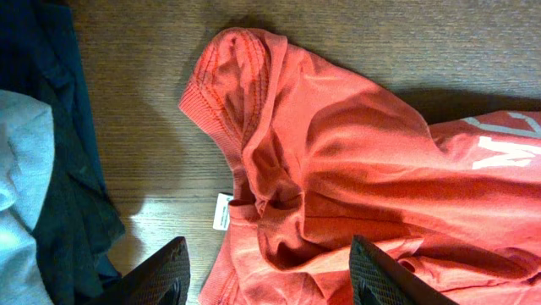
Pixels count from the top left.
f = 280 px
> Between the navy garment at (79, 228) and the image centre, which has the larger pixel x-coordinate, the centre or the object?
the centre
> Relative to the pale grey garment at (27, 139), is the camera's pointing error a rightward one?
yes
